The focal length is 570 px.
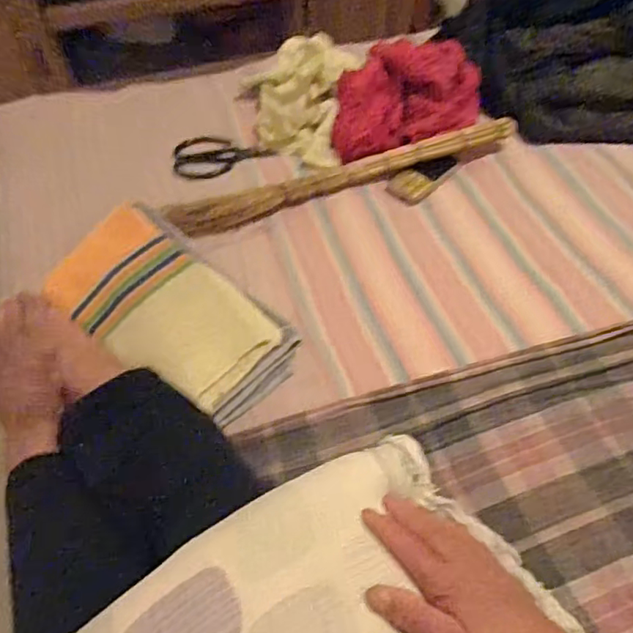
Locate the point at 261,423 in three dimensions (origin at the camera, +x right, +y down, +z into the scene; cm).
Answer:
(-6.1, 12.0, 64.4)

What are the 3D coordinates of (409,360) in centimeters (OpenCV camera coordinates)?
(11.1, 5.2, 68.2)

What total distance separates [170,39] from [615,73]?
1.229 metres

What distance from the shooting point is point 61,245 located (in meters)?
0.837

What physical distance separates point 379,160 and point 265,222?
0.194 m

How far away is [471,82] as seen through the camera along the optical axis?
3.087 ft

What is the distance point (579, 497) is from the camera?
0.578 meters

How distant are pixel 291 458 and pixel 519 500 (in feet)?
0.783

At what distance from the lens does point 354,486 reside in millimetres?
454

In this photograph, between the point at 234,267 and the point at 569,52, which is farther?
the point at 569,52

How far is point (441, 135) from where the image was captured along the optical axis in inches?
35.39

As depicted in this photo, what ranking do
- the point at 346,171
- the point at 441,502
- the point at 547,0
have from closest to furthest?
1. the point at 441,502
2. the point at 346,171
3. the point at 547,0

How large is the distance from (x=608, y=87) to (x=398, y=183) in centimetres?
45.3

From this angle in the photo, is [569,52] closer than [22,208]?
No

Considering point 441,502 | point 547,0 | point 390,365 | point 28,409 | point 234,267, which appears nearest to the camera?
point 441,502

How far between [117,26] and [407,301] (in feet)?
4.429

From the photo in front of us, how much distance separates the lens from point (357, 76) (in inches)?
35.64

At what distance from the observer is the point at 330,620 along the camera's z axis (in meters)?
0.366

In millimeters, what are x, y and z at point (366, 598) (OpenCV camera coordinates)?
(33, 187, 379)

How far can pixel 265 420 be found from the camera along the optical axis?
2.122ft

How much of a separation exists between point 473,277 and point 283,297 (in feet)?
0.831

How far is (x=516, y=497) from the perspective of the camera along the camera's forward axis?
57.8cm

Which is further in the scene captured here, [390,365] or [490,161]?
[490,161]
